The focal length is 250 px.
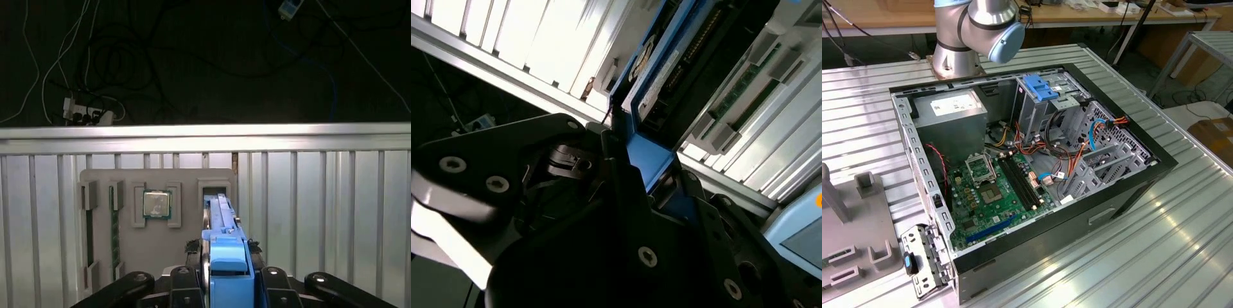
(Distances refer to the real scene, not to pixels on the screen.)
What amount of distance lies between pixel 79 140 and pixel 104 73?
3.053 ft

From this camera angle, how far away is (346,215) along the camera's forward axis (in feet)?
1.124

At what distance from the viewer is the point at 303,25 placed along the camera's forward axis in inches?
44.09

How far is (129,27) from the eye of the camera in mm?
1129

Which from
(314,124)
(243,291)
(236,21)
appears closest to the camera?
(243,291)

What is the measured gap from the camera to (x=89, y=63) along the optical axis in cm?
115.1

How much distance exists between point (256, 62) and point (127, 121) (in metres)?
0.641

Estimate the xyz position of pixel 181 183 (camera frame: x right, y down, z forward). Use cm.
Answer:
(-3.1, 3.5, 33.1)

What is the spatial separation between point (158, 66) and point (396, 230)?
1.055m

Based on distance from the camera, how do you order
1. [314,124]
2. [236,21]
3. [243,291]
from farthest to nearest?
[236,21]
[314,124]
[243,291]

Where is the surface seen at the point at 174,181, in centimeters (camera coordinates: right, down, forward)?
(-3.9, 3.2, 32.9)

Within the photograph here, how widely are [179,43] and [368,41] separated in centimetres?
85.1

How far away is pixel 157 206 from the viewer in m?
0.324

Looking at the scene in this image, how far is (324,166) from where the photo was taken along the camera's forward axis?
13.39 inches

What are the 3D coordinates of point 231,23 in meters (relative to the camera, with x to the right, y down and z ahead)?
(0.116, -0.593, 1.119)

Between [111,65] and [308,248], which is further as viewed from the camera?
[111,65]

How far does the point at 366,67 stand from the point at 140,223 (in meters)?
1.246

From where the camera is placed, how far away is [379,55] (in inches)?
44.48

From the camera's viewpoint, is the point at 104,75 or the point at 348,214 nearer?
the point at 348,214

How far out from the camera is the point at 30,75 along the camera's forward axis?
1170 millimetres

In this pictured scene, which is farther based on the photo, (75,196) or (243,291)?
(75,196)

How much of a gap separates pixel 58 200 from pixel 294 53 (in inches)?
44.07

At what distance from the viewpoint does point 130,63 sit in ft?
3.744
